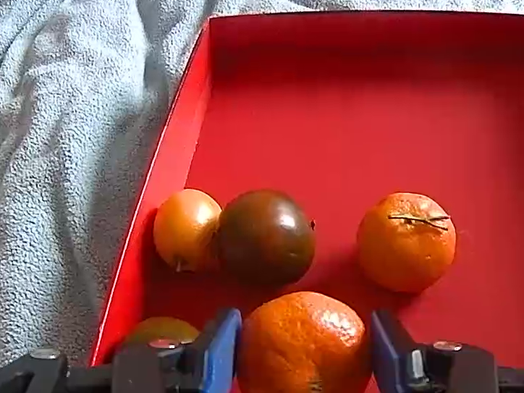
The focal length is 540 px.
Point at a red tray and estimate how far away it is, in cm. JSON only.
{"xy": [453, 37], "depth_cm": 31.1}
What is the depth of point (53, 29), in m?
0.377
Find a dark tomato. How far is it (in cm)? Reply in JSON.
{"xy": [266, 237], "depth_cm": 20.6}
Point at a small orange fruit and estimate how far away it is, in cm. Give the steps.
Position in the image: (187, 229)
Endpoints: (183, 272), (189, 188)
Span in pixels = sqrt((189 - 183)**2 + (272 - 188)**2) = 84 px
Physical span ~ 3.5 cm
Distance from the camera = focal length * physical span / span in pixels = 540 * 3.5 / 84 = 22.5 cm
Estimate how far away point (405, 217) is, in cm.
20.3
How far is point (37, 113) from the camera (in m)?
0.297
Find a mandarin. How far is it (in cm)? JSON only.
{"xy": [305, 360], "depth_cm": 12.7}
